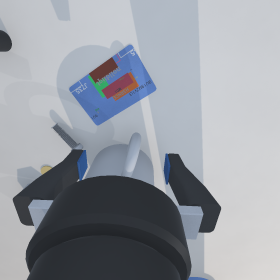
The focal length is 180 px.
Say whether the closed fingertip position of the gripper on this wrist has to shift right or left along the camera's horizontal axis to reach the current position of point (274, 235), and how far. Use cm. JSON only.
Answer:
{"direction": "right", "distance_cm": 23.3}

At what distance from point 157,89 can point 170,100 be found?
0.020 m

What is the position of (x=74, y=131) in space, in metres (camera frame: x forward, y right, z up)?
(0.233, -0.083, 0.011)

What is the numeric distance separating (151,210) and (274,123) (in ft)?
0.717

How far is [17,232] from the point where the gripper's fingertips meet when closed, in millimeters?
304

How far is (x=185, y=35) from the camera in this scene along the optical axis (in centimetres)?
18.1

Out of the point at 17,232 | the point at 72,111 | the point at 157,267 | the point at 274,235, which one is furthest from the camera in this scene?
the point at 17,232

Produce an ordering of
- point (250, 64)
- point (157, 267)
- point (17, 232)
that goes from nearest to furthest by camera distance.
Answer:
point (157, 267), point (250, 64), point (17, 232)

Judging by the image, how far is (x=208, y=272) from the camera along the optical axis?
354 mm

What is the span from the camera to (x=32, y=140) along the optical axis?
0.241 meters

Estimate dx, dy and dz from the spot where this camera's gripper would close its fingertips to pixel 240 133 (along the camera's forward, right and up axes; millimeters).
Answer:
(70, 135, 25)

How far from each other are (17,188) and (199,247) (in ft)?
1.041

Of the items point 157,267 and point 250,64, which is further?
point 250,64

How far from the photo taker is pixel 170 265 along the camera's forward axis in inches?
2.54

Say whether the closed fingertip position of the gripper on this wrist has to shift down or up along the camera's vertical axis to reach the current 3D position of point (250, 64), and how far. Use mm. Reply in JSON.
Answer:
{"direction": "up", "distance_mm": 96}

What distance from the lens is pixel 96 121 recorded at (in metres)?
0.225

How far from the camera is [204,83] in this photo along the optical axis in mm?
200

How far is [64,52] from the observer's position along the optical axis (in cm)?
19.2

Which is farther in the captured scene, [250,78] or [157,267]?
[250,78]

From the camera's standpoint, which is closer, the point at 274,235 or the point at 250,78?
the point at 250,78

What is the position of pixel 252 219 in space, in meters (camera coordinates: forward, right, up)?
(0.287, 0.176, -0.124)

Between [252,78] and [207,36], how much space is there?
0.216 ft

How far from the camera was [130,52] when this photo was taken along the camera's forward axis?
189 millimetres

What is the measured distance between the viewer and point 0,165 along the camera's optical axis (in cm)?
26.2

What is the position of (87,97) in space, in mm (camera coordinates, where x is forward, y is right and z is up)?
(212, -60, 49)

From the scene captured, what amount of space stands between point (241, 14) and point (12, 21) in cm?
22.1

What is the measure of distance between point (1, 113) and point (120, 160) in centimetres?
16.1
